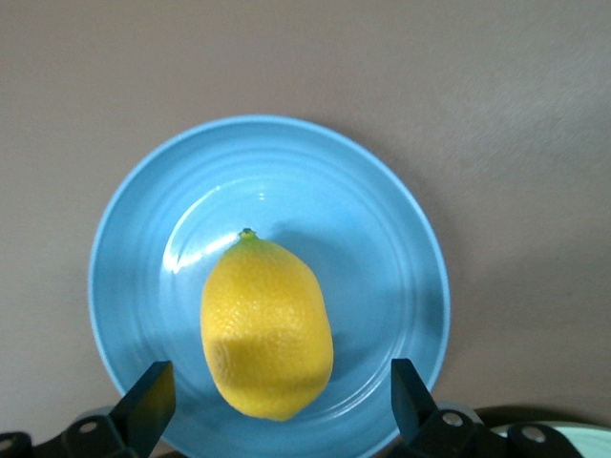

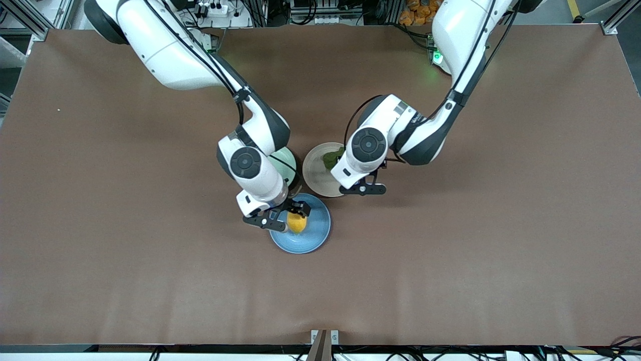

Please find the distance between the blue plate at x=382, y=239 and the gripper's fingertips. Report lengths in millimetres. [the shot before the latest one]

78 millimetres

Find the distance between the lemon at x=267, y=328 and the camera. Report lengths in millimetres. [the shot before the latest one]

151 millimetres

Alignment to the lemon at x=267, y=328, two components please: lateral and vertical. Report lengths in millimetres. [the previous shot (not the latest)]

6 millimetres to the left, 21 millimetres up

